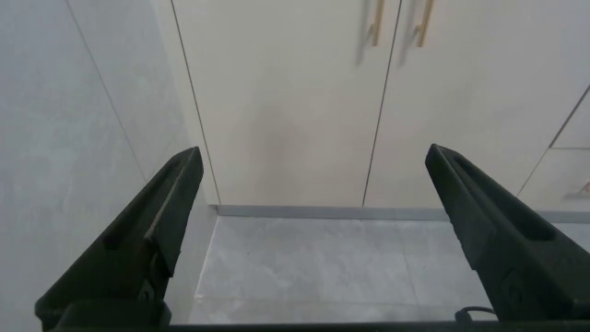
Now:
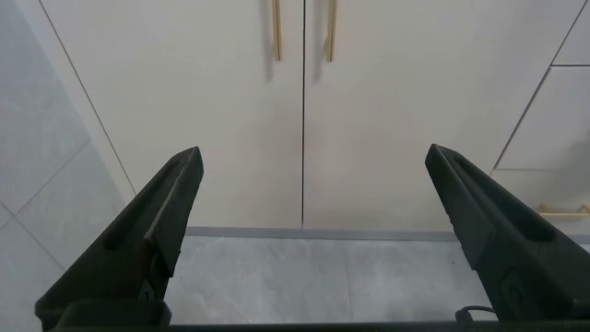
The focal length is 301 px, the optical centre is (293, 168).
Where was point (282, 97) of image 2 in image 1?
[369, 79]
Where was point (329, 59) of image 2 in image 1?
[419, 44]
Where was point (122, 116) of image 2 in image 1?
[218, 97]
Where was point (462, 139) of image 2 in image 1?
[524, 119]
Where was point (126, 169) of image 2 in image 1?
[210, 148]
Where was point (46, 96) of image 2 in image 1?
[157, 77]
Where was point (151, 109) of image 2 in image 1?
[247, 90]
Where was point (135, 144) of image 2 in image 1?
[224, 123]
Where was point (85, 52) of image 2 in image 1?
[198, 36]
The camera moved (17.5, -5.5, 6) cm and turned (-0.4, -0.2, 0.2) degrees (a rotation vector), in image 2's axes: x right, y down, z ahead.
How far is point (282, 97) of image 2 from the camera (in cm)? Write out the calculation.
In image 1: (369, 79)
Lens distortion: small
Without the rotation = (369, 79) rotated by (0.4, 0.2, -0.2) degrees = (370, 76)
Parallax in x = 370 - 282 = 88 px
Pixels from centre = 370 - 293 = 77 px
Depth = (focal length × move right - pixels from centre × move ahead) / parallax = (301 × 17.5 - 77 × 6) / 88 = (5267.5 - 462) / 88 = 4805.5 / 88 = 54.6 cm
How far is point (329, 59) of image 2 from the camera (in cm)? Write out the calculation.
In image 1: (419, 44)
Lens distortion: small
Without the rotation = (419, 44) rotated by (0.4, 0.2, -0.2) degrees = (420, 41)
Parallax in x = 420 - 329 = 91 px
Pixels from centre = 420 - 293 = 127 px
Depth = (focal length × move right - pixels from centre × move ahead) / parallax = (301 × 17.5 - 127 × 6) / 91 = (5267.5 - 762) / 91 = 4505.5 / 91 = 49.5 cm
